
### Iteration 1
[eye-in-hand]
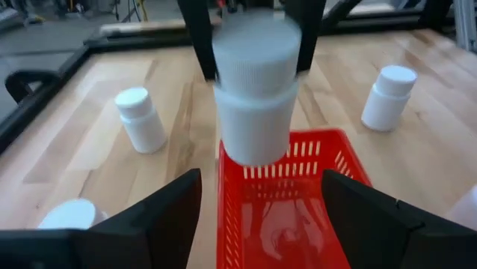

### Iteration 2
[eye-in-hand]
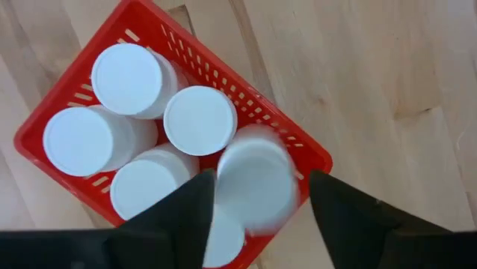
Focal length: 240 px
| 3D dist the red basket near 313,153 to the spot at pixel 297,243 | 100mm. |
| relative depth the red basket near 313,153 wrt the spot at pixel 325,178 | 51mm. |
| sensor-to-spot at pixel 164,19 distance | 134mm. |
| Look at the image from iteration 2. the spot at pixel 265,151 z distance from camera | 121mm. |
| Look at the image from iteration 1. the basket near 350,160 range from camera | 196mm. |
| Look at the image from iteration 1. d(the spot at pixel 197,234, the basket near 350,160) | 147mm. |
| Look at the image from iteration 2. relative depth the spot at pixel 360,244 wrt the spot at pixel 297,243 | -136mm. |
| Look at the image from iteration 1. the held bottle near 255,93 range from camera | 92mm. |
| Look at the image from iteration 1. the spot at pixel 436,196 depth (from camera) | 227mm. |
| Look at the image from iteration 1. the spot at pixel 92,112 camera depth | 362mm. |
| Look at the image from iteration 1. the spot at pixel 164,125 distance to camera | 330mm. |
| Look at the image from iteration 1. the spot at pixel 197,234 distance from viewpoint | 216mm. |
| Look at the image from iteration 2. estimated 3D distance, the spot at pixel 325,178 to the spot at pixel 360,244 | 29mm. |
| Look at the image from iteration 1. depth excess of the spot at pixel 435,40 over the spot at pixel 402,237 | 410mm. |
